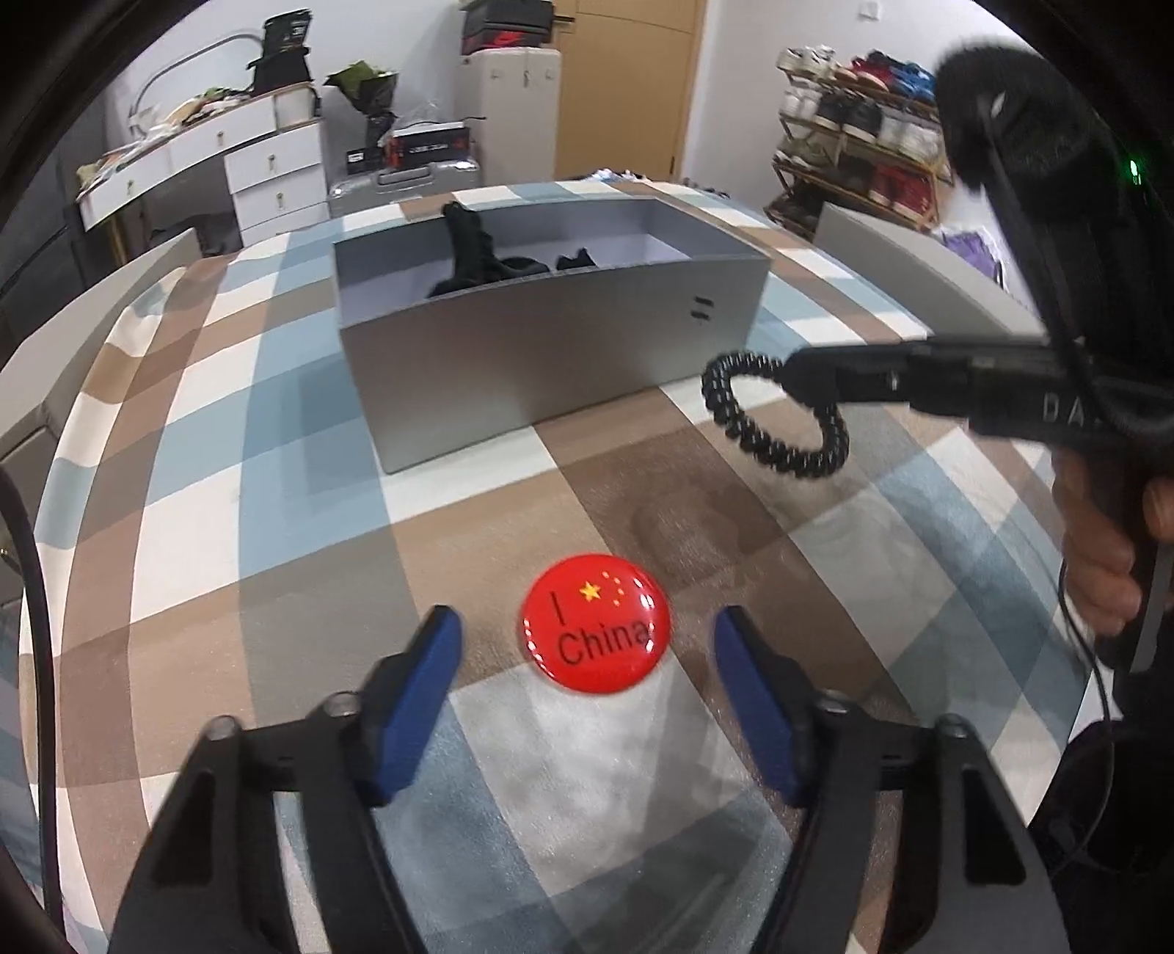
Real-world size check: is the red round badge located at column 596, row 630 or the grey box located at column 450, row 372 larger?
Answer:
the grey box
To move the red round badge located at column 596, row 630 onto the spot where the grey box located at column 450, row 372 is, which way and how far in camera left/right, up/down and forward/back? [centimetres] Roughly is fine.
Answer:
left by 5 centimeters, up by 8 centimeters, forward by 2 centimeters
